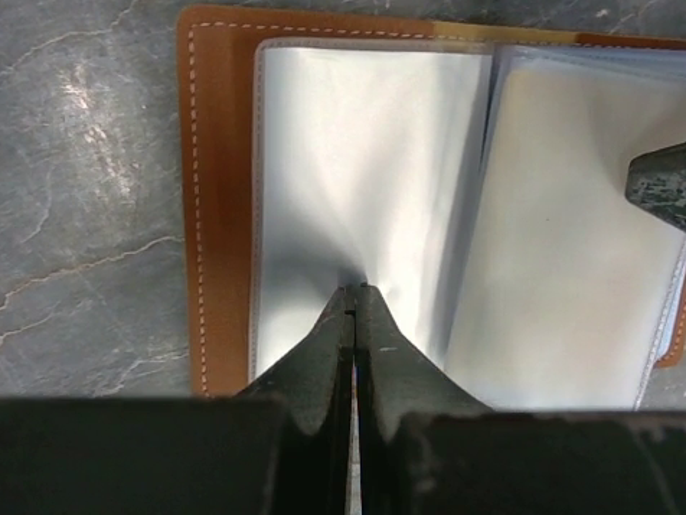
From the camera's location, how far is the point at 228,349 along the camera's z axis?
0.156 m

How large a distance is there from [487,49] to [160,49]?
0.078 m

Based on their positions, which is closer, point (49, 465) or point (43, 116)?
point (49, 465)

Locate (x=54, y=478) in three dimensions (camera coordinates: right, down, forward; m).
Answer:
(-0.016, 0.012, 0.032)

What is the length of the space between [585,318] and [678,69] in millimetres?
68

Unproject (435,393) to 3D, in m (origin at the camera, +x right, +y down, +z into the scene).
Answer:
(0.014, 0.020, 0.083)

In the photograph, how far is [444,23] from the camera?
0.449 feet

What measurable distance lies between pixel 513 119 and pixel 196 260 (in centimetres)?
8.7

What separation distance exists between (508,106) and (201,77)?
7.4 centimetres

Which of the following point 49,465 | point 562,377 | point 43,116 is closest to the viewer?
point 49,465

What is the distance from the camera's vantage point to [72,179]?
0.440 feet

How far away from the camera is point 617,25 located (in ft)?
0.485

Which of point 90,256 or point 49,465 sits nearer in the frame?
point 49,465

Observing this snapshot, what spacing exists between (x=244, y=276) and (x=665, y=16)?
13.6cm

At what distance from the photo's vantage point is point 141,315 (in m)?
0.149

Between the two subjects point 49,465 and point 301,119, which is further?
point 301,119

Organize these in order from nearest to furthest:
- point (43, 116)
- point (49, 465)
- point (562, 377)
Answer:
1. point (49, 465)
2. point (43, 116)
3. point (562, 377)

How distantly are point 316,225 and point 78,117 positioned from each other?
6.0 centimetres

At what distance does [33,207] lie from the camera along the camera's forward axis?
13.4 centimetres

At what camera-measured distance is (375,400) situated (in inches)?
3.10

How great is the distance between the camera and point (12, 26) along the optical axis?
121mm

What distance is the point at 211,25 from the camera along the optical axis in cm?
12.7

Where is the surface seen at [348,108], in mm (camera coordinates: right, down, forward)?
(1, -35, 132)
